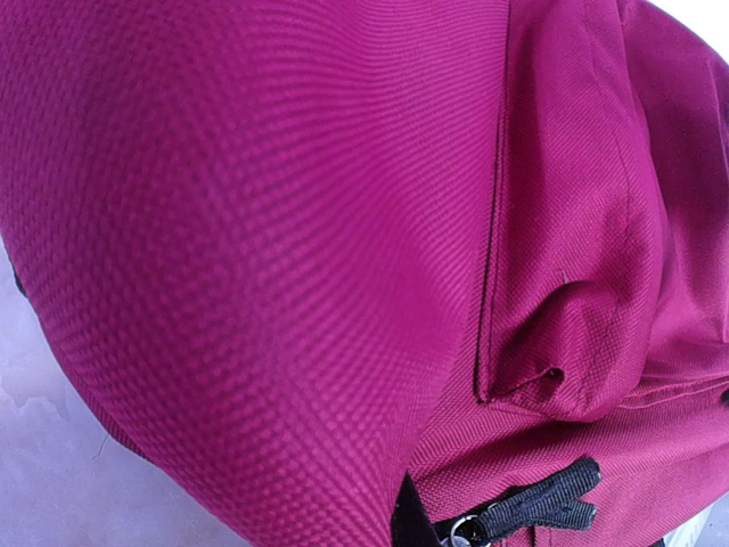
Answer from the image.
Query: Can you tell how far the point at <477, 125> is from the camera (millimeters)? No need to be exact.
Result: That's 107mm.
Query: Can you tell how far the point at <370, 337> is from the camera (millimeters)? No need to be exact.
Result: That's 59mm.
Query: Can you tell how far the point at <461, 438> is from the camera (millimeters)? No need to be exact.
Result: That's 107mm.
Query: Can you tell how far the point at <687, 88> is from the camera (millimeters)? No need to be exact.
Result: That's 153mm.
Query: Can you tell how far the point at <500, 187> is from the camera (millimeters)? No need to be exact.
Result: That's 117mm.
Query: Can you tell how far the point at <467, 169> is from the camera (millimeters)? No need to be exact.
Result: That's 103mm.
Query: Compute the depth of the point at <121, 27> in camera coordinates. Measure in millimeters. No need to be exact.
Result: It's 37mm away.
